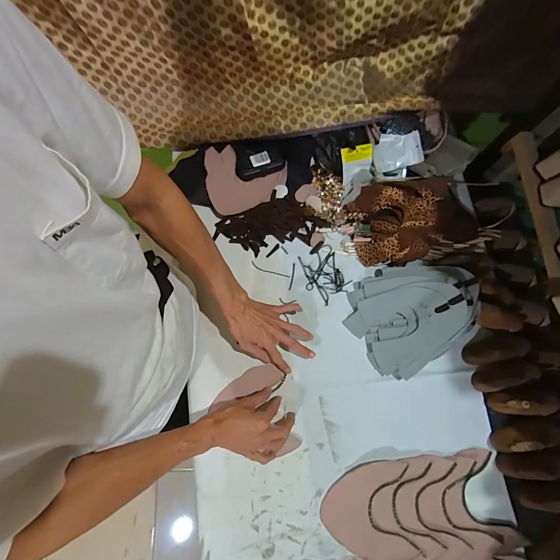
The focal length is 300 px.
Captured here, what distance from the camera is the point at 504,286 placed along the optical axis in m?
0.677

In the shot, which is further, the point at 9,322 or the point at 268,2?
the point at 268,2

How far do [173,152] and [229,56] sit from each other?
23.8 centimetres

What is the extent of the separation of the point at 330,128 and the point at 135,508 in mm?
1529

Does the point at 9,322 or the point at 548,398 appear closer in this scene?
the point at 9,322

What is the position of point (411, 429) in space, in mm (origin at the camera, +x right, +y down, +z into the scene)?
(257, 293, 591)

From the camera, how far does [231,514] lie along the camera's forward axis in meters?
0.545

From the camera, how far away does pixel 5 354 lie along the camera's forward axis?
18.6 centimetres

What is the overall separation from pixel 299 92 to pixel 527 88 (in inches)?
23.38

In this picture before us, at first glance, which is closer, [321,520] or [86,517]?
[86,517]

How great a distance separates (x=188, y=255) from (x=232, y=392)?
1.010 feet

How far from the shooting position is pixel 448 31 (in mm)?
599

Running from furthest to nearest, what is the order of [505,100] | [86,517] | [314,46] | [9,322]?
1. [505,100]
2. [314,46]
3. [86,517]
4. [9,322]

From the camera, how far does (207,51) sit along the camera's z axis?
1.977 feet

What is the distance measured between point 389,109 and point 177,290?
0.589m

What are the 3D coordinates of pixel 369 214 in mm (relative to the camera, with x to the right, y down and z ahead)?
(192, -142, 650)

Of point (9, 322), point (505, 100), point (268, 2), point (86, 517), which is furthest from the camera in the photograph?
point (505, 100)

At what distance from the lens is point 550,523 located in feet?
1.857

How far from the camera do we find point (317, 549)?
53.6 centimetres

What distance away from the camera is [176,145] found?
69.4 cm

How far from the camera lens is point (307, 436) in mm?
583

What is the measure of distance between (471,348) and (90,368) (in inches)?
26.24

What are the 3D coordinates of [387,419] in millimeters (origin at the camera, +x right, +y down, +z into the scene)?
(211, 275, 595)
